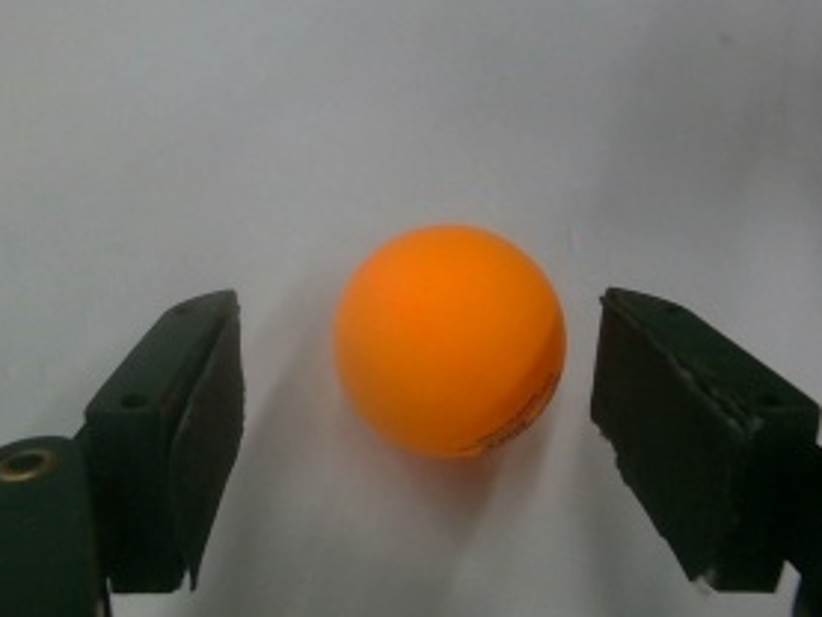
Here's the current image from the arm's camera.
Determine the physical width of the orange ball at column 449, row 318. ~1.3 in
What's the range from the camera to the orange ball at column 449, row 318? ~3.4 in
